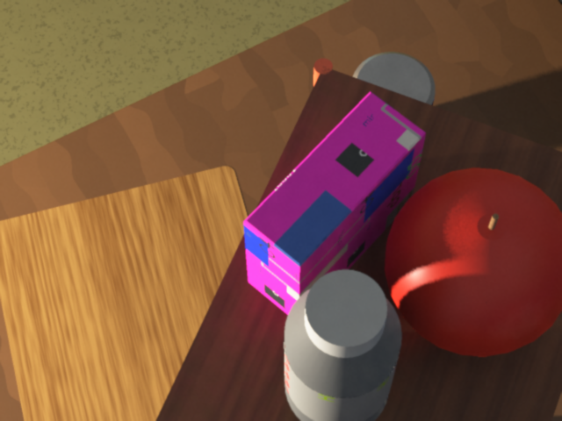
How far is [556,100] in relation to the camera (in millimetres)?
1126

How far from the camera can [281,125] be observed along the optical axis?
3.664 feet

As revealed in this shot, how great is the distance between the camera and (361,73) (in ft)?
3.273

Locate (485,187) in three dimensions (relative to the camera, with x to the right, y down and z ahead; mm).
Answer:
(83, -9, 516)

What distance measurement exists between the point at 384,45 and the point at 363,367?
0.706 meters

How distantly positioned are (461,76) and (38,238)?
0.397 m

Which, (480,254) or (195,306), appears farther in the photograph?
(195,306)

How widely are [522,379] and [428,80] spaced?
0.473m

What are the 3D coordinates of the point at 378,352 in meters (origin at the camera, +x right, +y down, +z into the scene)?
(0.036, 0.053, 0.478)

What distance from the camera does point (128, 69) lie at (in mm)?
2137

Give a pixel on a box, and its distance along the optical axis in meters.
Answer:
(334,202), 0.515 meters

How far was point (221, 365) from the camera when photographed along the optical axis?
558 mm

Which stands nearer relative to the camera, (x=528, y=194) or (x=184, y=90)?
(x=528, y=194)

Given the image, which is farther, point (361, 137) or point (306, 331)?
point (361, 137)

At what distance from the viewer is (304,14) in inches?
85.84

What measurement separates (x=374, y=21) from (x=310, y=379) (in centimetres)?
71.9

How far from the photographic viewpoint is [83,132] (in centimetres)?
111.5

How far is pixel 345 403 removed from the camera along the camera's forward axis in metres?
0.499
